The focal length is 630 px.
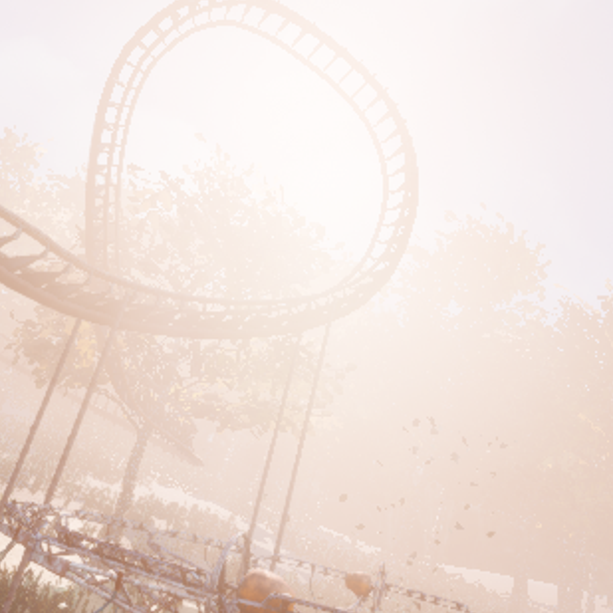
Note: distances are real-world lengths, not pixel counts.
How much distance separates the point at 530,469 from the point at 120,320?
5126cm

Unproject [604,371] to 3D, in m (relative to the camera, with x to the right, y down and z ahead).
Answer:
(31.62, 6.53, 67.80)

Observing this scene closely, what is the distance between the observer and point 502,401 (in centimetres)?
6597

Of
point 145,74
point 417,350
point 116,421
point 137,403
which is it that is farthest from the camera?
point 417,350

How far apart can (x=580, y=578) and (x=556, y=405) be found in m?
18.5

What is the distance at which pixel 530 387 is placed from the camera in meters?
74.1

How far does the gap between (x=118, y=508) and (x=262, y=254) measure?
13.4 metres

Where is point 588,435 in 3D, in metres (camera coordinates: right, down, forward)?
(27.57, 12.12, 63.33)

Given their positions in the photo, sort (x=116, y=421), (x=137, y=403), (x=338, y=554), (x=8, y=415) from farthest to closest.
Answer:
(x=8, y=415) > (x=338, y=554) > (x=116, y=421) > (x=137, y=403)

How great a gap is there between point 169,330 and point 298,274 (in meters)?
16.1

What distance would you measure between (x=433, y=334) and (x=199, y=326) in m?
48.0

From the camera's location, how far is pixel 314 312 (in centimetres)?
2393

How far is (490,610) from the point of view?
192 feet

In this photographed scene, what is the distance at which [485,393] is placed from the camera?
212ft

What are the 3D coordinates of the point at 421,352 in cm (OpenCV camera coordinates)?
(1260, 451, 6963)

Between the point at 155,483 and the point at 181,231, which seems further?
the point at 155,483

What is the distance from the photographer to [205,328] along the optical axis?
2121 cm

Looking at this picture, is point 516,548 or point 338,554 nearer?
point 338,554

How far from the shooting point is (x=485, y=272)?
7439 cm

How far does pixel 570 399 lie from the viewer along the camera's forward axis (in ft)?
214

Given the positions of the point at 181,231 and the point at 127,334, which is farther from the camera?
the point at 181,231

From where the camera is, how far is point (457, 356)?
225 feet

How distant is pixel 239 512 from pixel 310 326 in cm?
4031
